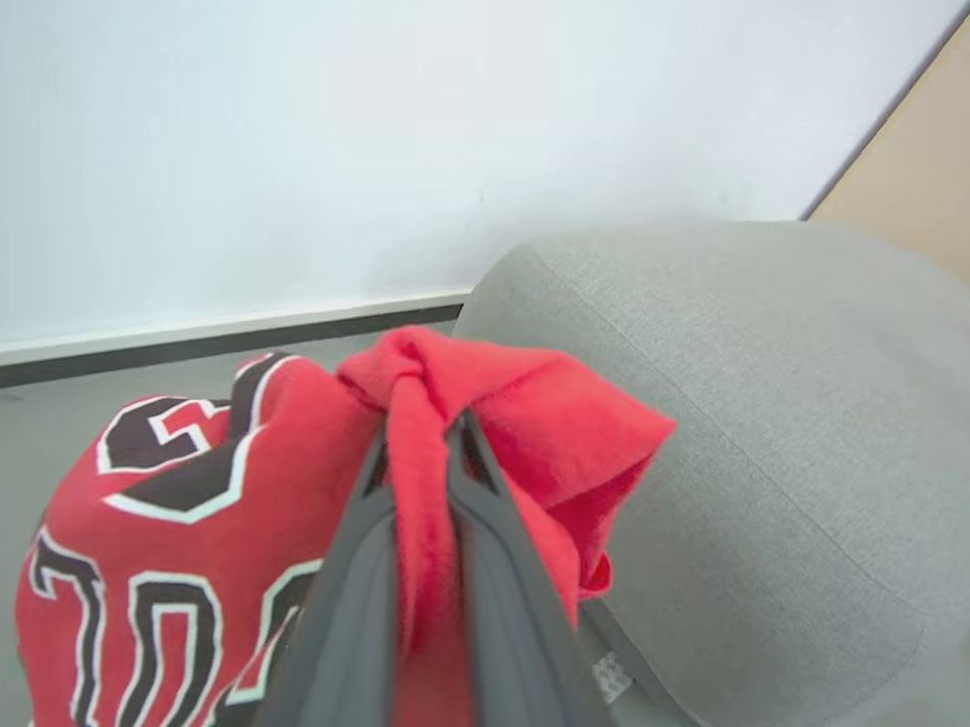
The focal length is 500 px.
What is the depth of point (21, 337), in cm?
59.5
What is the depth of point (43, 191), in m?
0.500
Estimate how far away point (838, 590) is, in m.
0.368
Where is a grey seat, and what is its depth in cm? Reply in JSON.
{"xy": [785, 399], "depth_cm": 44.5}
